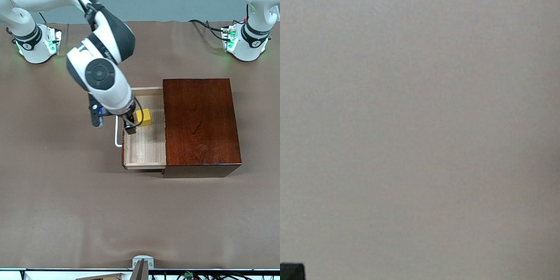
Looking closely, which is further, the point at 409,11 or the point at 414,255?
the point at 414,255

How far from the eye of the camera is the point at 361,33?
0.653 metres

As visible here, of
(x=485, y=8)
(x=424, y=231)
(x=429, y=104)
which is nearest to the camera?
(x=485, y=8)

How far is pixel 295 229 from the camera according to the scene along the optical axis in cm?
74.1

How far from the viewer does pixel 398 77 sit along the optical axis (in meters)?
0.657

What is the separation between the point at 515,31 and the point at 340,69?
224 millimetres

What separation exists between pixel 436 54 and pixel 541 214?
9.50 inches

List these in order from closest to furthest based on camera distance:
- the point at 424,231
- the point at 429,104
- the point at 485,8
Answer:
the point at 485,8 < the point at 429,104 < the point at 424,231

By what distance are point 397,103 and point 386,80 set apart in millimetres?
32

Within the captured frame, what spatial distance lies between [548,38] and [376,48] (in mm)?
211

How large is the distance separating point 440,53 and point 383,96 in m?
0.091

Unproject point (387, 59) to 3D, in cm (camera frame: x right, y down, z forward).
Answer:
(-3.9, -10.1, 65.4)

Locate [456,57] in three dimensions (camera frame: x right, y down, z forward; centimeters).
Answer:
(4.5, -10.1, 63.5)

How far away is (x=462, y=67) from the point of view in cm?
63.7

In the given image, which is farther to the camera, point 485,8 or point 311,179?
point 311,179

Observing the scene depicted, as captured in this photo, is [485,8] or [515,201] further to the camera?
[515,201]

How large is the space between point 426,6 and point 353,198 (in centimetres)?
26.7

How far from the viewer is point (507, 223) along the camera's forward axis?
2.217ft

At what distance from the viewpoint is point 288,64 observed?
683 millimetres

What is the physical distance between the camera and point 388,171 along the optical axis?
27.24 inches

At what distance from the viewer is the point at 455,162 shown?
2.199 ft

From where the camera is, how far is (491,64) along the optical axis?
0.628 meters

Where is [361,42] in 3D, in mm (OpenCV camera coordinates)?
(-71, -121, 656)
